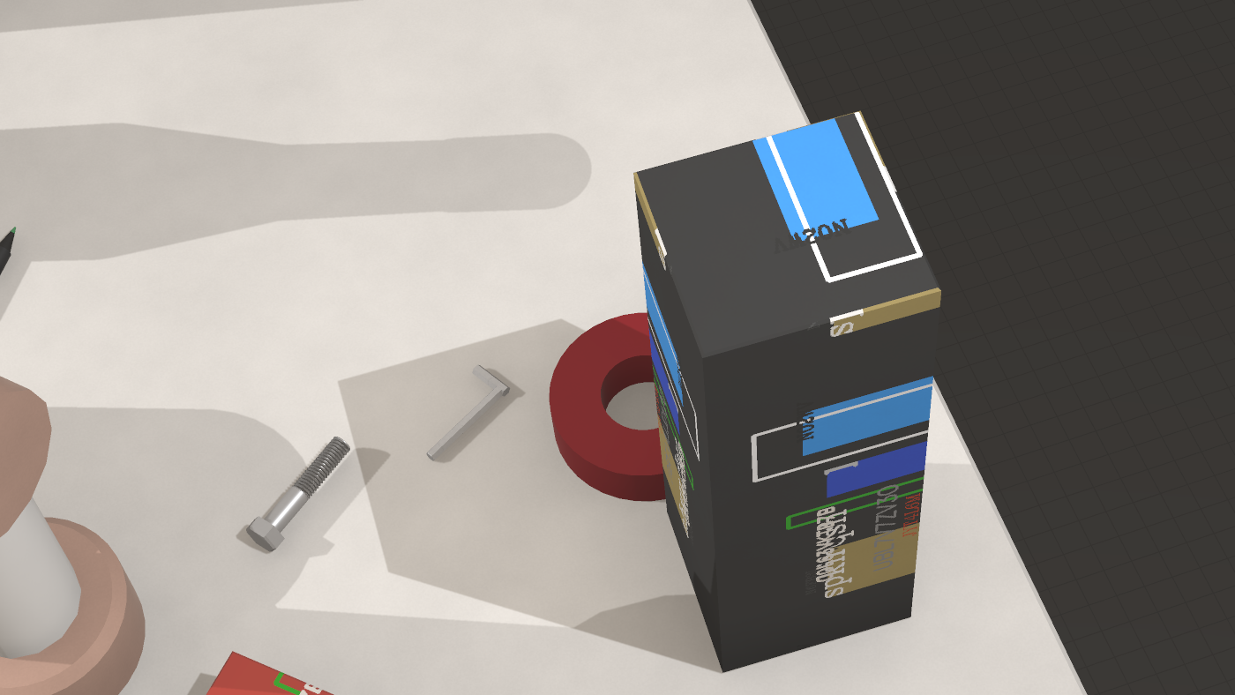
> what depth is the bolt at <296, 496> at
Give it in mm. Leave out the unit.
840
> How far into the scene is the spot at pixel <700, 382>, counting from the camera (mm)? Leave out the unit.
647
> Does the gap between the lens and the box at <789, 383> exceed 500 mm?
yep
> How far do you reckon the spot at pixel <700, 382> is from the bolt at <296, 496> (mm)? Leave out the unit.
243
> Range to the spot at pixel <746, 469> (mm)? Leave out the unit.
688
> How far away does the spot at pixel <783, 609> sit from the point where this was shot (mm)? Leave out the unit.
774
> Is the spot at pixel <965, 14> nearer to the point the photo was taken from than the spot at pixel <678, 420>?
nope
